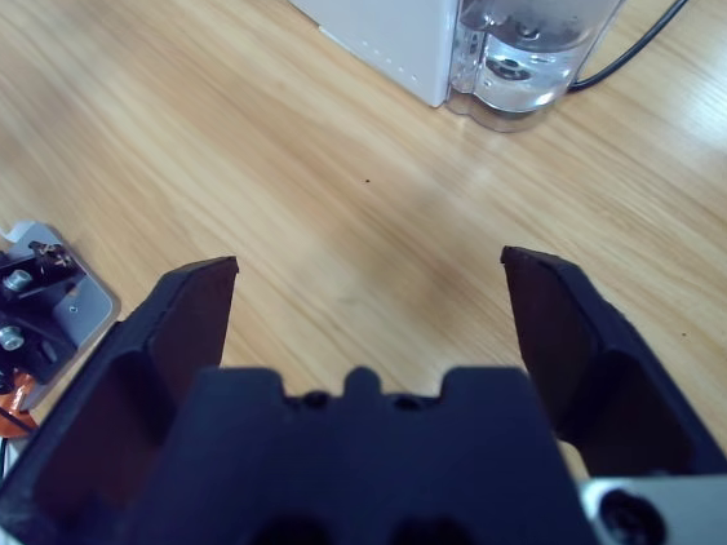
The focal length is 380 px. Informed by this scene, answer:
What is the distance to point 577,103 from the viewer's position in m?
0.280

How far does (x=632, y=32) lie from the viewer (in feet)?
0.933

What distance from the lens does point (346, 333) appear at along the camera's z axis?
0.267m

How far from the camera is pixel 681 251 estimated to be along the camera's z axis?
0.823 ft

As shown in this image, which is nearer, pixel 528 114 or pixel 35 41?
pixel 528 114

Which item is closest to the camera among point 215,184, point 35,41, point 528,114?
point 528,114

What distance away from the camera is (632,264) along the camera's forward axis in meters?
0.253

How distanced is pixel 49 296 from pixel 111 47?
0.231m

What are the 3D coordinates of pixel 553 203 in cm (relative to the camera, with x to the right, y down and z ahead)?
(13.2, -4.8, 26.8)

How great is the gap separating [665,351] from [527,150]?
0.160 meters

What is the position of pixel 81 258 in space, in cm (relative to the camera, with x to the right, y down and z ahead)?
(-22.6, -1.1, 30.6)

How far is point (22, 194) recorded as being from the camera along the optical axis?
32.6 cm

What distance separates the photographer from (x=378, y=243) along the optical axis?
0.911 ft

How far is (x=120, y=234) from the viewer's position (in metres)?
0.305

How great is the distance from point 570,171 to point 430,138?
3.96 inches

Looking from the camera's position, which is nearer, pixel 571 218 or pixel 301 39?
pixel 571 218

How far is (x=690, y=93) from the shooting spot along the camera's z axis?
0.888 ft

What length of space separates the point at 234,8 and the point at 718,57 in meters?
0.385

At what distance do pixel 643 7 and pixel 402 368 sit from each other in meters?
0.327

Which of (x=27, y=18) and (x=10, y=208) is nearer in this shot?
(x=10, y=208)

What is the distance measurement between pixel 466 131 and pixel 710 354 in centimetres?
21.6

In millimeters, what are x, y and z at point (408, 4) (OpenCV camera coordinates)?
(26, -154, 221)

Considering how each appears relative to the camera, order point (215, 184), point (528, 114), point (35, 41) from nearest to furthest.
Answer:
point (528, 114)
point (215, 184)
point (35, 41)
